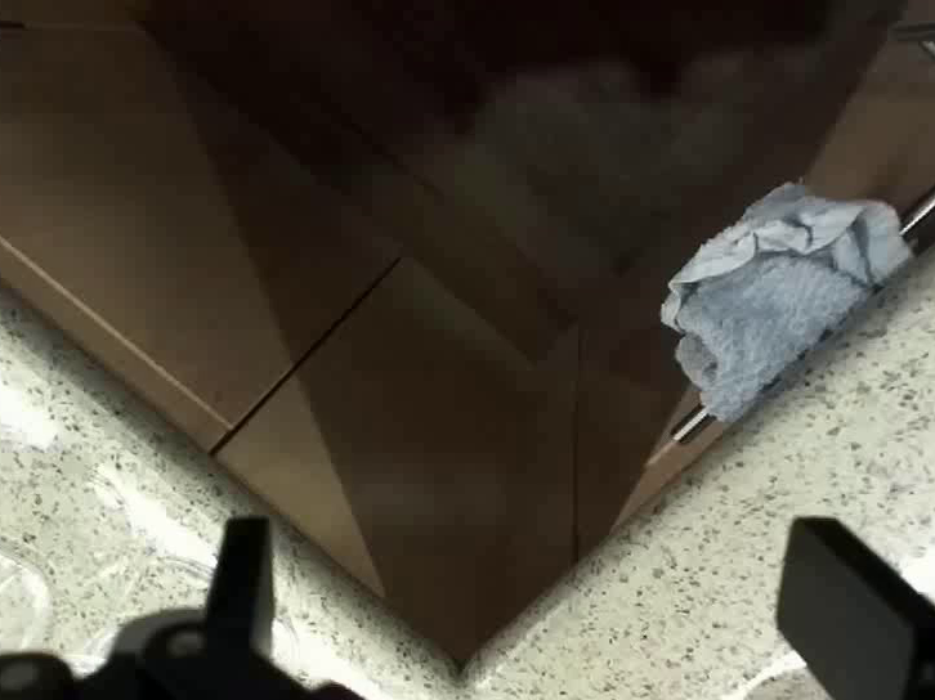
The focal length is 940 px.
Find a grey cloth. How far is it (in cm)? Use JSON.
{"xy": [795, 265], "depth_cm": 47.4}
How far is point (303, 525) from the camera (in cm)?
57.1
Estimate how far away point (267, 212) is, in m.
0.962
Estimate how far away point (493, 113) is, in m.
1.194
